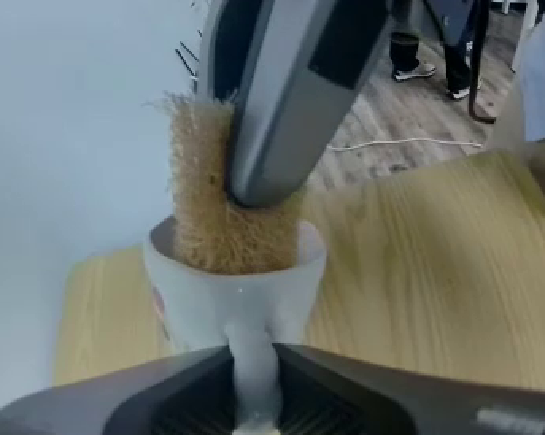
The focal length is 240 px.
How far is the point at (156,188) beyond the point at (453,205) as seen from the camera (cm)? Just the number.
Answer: 44.6
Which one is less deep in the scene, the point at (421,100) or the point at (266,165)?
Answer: point at (266,165)
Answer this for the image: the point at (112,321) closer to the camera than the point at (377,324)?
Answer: No
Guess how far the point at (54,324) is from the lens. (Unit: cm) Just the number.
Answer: 25.8
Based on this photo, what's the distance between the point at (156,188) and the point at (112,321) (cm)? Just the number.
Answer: 46.5
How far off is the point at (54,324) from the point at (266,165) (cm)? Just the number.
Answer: 41.6
